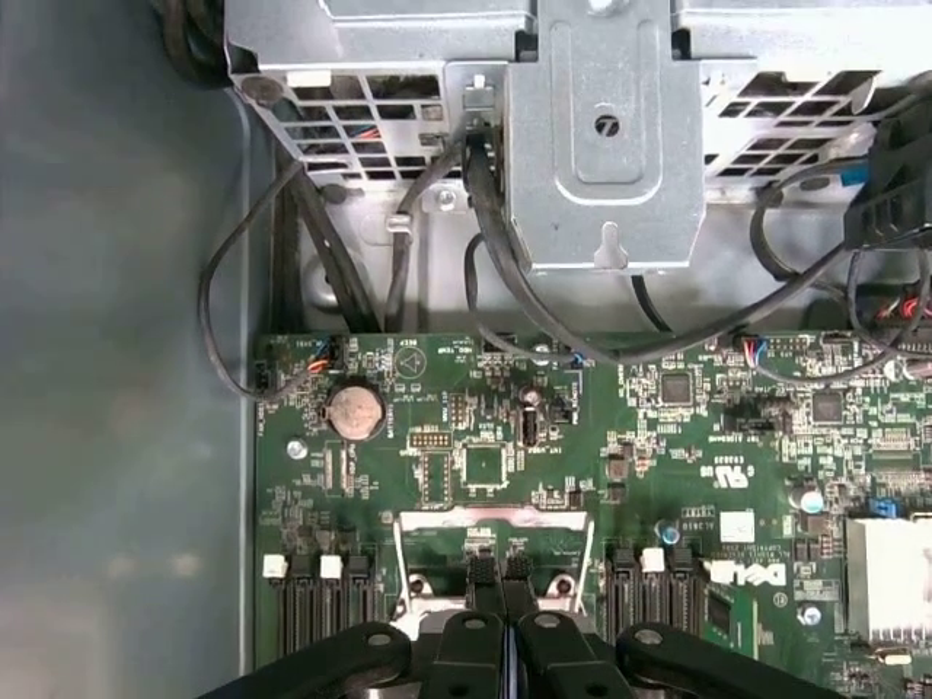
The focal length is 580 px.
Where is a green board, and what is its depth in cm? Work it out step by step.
Position in the image: (690, 443)
Edge pixels: (257, 493), (843, 523)
Size in pixels = √((843 − 257)² + (523 − 493)²) = 587 px
Physical size ≈ 22.5 cm
Depth = focal length × physical size ÷ size in pixels = 580 × 22.5 ÷ 587 = 22.2 cm
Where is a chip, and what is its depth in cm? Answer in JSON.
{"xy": [674, 385], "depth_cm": 22.1}
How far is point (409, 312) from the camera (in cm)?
23.9
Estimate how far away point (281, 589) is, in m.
0.215
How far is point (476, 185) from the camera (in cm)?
15.8
